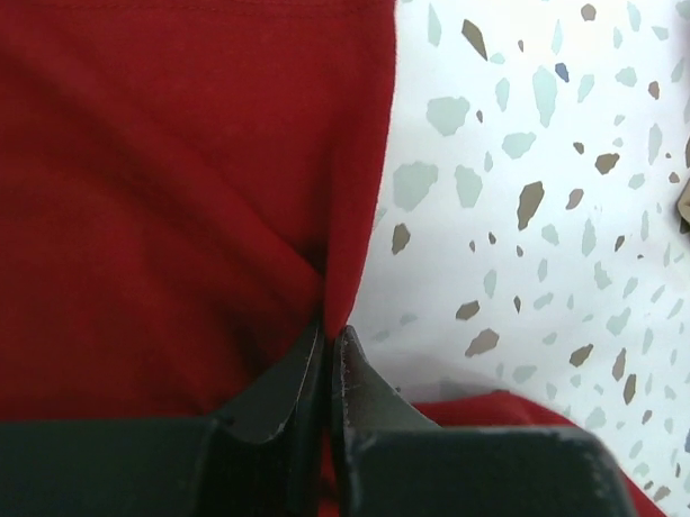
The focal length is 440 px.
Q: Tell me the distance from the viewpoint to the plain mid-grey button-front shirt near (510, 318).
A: Not in view
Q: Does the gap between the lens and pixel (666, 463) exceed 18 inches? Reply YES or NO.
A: NO
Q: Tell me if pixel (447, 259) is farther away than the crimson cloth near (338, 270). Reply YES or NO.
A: YES
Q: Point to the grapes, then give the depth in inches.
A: Not visible
